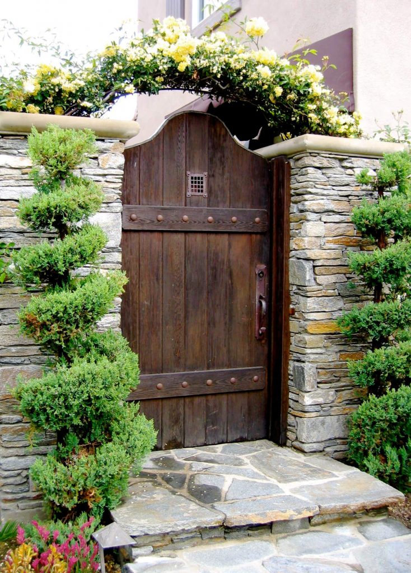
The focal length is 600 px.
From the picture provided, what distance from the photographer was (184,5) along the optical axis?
25.3ft

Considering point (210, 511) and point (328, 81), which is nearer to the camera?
point (210, 511)

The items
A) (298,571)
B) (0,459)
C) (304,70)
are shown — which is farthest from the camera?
(304,70)

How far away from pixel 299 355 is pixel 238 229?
1036 millimetres

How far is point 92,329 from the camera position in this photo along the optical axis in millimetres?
3439

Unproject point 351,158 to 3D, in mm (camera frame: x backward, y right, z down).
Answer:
(-4418, 1083, -950)

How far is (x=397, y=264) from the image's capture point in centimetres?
402

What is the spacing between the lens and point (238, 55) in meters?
4.13

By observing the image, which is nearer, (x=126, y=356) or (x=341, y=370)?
(x=126, y=356)

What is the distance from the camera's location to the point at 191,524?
315 centimetres

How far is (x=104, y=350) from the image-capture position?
340 cm

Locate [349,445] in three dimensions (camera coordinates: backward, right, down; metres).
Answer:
(-4.21, 1.02, 1.12)

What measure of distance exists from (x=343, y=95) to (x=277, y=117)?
0.66m

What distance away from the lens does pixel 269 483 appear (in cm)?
369

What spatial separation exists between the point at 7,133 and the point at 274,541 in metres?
2.80

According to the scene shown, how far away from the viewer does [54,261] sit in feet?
10.5

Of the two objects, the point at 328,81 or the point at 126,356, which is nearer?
the point at 126,356

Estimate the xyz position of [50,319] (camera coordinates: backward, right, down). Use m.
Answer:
(-3.14, -0.82, 0.17)

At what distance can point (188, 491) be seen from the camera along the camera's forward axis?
3.57m

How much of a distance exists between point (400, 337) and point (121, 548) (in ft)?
7.53

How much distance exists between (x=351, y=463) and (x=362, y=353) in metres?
0.80

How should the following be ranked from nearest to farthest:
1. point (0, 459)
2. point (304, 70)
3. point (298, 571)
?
point (298, 571) → point (0, 459) → point (304, 70)

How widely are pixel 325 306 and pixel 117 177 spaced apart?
1732 millimetres
